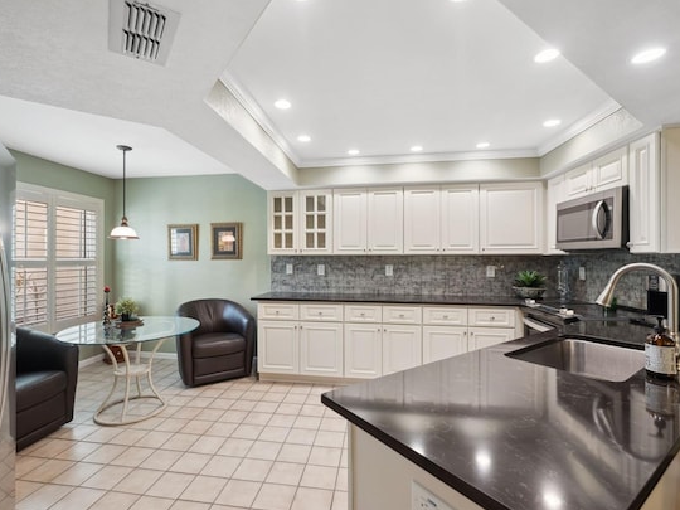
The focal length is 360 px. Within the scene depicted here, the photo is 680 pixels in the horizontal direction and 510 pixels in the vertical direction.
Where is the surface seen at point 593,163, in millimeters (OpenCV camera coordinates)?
(2102, -765, 3105)

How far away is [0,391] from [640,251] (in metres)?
3.60

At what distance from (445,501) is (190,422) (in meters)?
2.77

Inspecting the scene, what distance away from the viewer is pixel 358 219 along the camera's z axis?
4189mm

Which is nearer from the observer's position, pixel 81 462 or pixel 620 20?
pixel 620 20

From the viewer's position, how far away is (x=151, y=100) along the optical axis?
1851 mm

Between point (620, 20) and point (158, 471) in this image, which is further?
point (158, 471)

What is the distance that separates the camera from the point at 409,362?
380 cm

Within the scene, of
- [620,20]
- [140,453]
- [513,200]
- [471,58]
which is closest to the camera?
[620,20]

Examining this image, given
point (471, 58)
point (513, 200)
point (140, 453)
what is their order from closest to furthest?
1. point (471, 58)
2. point (140, 453)
3. point (513, 200)

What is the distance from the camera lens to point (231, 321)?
4339mm

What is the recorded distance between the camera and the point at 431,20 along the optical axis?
167 cm

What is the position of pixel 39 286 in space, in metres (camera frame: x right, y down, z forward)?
(-3.35, 0.35, 3.85)

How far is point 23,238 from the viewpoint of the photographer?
3658 millimetres

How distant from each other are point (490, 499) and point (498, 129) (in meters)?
3.11

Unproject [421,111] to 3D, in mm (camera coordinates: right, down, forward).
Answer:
(603, -1079, 2743)

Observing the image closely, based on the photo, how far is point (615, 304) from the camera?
3.18 meters

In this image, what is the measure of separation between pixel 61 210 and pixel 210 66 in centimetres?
379

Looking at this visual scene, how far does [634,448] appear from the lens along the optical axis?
850mm

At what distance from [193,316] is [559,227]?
4014 mm

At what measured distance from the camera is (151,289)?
4.93 meters

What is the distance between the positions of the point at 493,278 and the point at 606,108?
2.07 m

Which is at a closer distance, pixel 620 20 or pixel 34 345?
pixel 620 20
